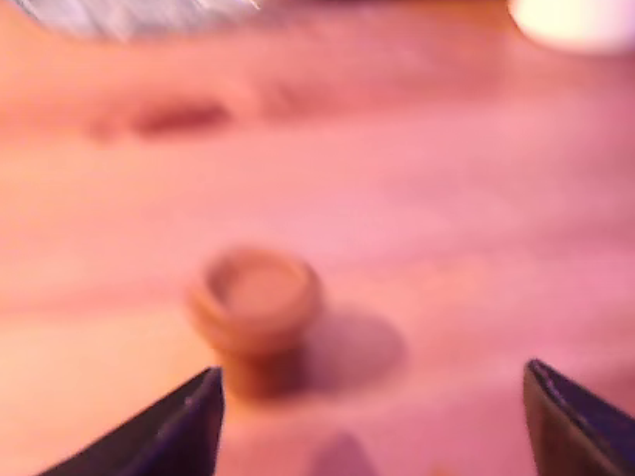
point-to-point distance the point at (533, 20)–the point at (138, 121) (centimeters)	19.3
desk position in the image	(539, 256)
